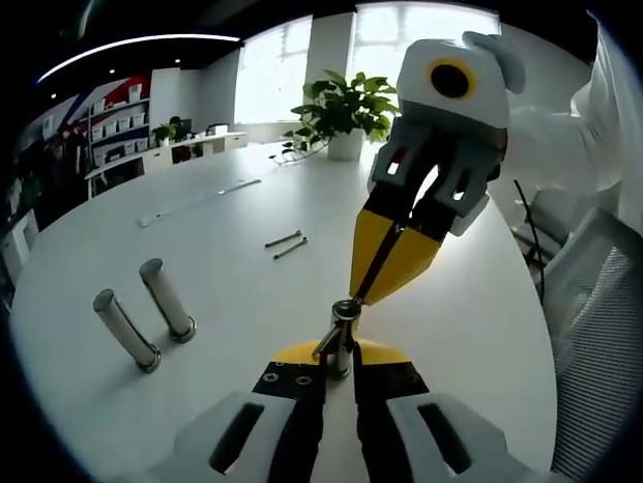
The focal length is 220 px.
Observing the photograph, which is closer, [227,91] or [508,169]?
[508,169]

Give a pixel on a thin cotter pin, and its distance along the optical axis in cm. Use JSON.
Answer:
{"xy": [358, 300], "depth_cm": 11.0}

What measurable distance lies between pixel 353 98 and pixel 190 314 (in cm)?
79.3

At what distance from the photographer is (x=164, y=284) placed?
112mm

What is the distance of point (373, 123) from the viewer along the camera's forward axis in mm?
655

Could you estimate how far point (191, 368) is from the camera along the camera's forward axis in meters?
0.12

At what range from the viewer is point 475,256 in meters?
0.26

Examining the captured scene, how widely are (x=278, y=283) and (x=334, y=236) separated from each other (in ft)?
0.36

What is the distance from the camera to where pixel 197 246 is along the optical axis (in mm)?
246

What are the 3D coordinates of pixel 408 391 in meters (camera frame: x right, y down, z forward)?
(0.030, 0.052, 0.059)

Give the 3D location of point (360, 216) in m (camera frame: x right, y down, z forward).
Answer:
(0.022, -0.015, 0.124)

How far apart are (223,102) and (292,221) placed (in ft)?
15.45

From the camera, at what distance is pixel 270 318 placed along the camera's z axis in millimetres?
164

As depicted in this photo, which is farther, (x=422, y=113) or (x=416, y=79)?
(x=422, y=113)

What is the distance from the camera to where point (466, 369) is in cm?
11.9

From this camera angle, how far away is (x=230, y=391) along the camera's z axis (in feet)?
0.35

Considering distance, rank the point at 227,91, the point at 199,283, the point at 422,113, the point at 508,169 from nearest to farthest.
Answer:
the point at 422,113, the point at 199,283, the point at 508,169, the point at 227,91

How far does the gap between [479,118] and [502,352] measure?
0.19 meters
